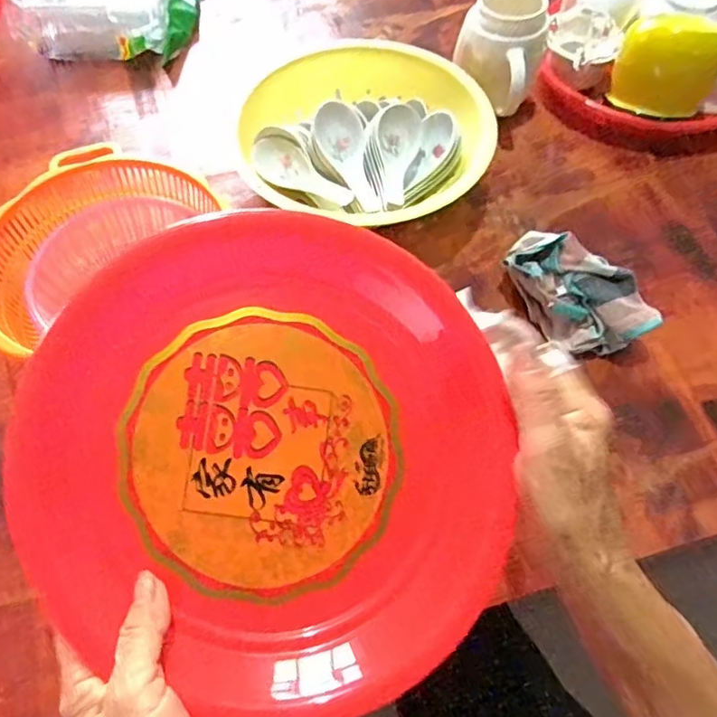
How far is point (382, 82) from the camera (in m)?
0.562
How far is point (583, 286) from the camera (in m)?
0.478
